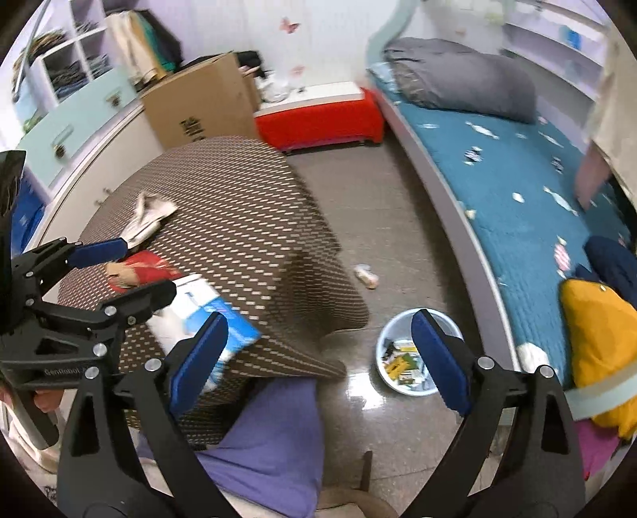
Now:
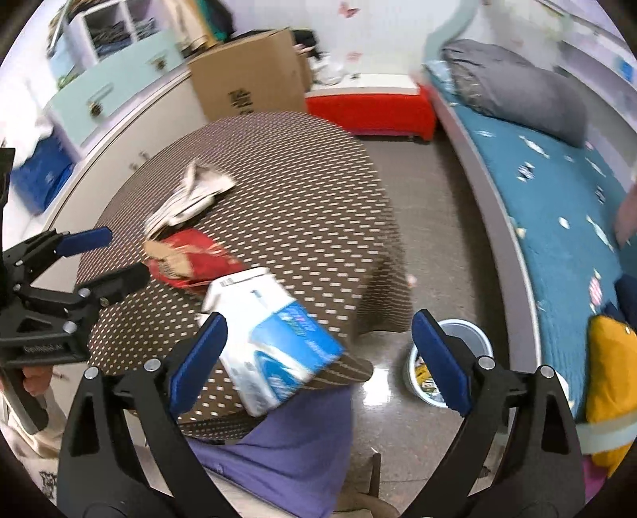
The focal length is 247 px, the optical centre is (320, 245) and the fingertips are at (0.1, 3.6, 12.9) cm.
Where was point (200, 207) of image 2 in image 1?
[149, 232]
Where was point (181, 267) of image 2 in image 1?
[129, 278]
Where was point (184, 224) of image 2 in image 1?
[139, 248]
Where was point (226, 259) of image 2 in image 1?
[168, 271]
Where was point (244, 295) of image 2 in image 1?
[180, 297]
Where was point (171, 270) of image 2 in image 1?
[123, 281]
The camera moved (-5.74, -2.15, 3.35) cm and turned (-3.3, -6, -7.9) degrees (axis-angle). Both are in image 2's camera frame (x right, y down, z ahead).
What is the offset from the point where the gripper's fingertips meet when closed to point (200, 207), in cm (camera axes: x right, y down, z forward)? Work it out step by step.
In image 1: (149, 232)
Lens distortion: too large to triangulate
Depth by eye ≈ 28.2 cm
Right of the camera ≈ -15.1 cm
Down from the camera ≈ -4.8 cm
From the fingertips = (right, down, depth) − fingertips = (-15.1, -4.8, 28.2) − (0.1, 3.6, 12.9) = (-15.2, -8.4, 15.3) cm
Between the fingers? no
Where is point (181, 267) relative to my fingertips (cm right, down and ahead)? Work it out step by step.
In image 1: (129, 278)
Lens distortion: large, but it has little effect on this depth
With the camera's turn undone = (129, 278) rotated by (3.3, 6, 7.9) degrees = (166, 239)
Parallax in y = 239 − 267 = -28 px
Pixels from centre = 239 − 245 = -6 px
Depth = (focal length × move down − pixels from centre × move ahead) ÷ parallax = (247 × (-2.15) − (-6) × 3.35) ÷ (-28) = (-531.05 − (-20.1)) ÷ (-28) = -510.95 ÷ (-28) = 18.2 cm
Right of the camera ≈ -11.6 cm
Down from the camera ≈ 1.8 cm
From the fingertips = (right, down, depth) − fingertips = (-11.6, 1.8, 18.2) − (0.1, 3.6, 12.9) = (-11.7, -1.8, 5.3) cm
Between the fingers? no
